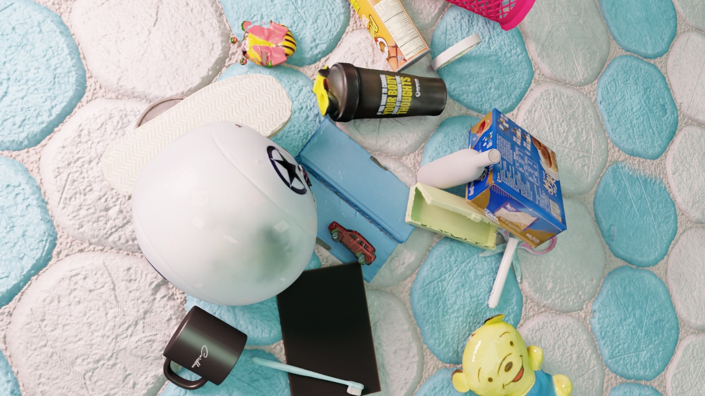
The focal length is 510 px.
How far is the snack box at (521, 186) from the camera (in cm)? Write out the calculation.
Opposite edges: (494, 108), (535, 247)
True size: about 24.7 cm
Size in the image = sqrt((535 - 494)^2 + (247 - 108)^2) = 145 px
Depth = focal length * true size / size in the image = 510 * 24.7 / 145 = 86.9 cm
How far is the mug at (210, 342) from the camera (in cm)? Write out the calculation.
Opposite edges: (220, 319), (181, 387)
True size: about 11.1 cm
Size in the image = sqrt((220 - 181)^2 + (387 - 319)^2) = 78 px
Depth = focal length * true size / size in the image = 510 * 11.1 / 78 = 72.6 cm
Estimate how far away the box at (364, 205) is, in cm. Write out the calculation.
Opposite edges: (300, 151), (405, 242)
True size: about 22.7 cm
Size in the image = sqrt((405 - 300)^2 + (242 - 151)^2) = 139 px
Depth = focal length * true size / size in the image = 510 * 22.7 / 139 = 83.3 cm
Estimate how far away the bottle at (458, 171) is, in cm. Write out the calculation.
Opposite edges: (418, 182), (499, 153)
True size: about 13.8 cm
Size in the image = sqrt((499 - 418)^2 + (182 - 153)^2) = 86 px
Depth = focal length * true size / size in the image = 510 * 13.8 / 86 = 81.8 cm
